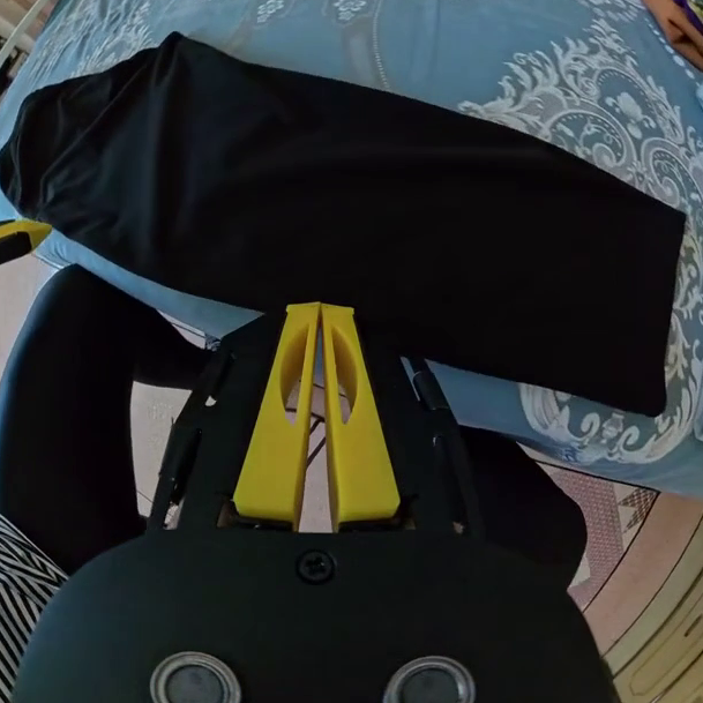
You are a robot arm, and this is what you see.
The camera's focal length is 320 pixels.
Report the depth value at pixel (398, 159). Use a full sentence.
Along the camera's viewing axis, pixel (398, 159) is 306 mm out.
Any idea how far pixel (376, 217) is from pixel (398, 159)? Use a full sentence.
The direct distance between pixel (376, 217) and pixel (398, 159) works out to 71 mm.
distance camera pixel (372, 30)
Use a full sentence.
Pixel (372, 30) has a depth from the camera of 313 mm.
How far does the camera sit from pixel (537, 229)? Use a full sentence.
The estimated depth of pixel (537, 229) from the camera is 293 mm.
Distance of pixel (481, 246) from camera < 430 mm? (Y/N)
Y.
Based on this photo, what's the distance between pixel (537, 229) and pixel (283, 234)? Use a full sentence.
The 3D distance between pixel (537, 229) and pixel (283, 234) comes to 271 mm.
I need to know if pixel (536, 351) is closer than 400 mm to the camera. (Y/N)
Y.
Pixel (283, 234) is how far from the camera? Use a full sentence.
Pixel (283, 234) lies at roughly 328 mm from the camera.
